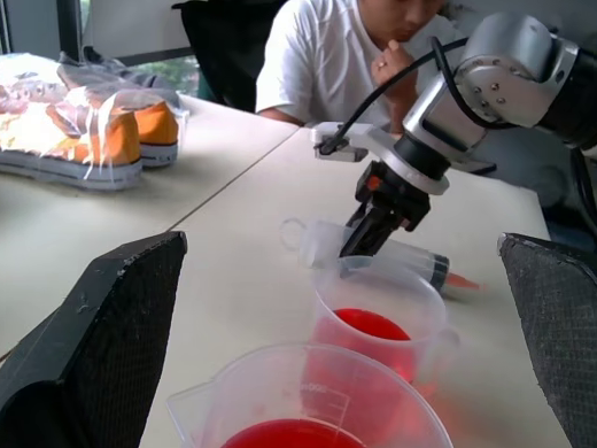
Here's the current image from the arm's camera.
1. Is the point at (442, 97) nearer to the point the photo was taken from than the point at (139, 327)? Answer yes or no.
No
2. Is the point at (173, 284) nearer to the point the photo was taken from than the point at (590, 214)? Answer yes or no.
Yes
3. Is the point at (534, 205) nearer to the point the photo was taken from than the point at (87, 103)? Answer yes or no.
No
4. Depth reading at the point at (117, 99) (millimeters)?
460
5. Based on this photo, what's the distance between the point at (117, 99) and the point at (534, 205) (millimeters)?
580
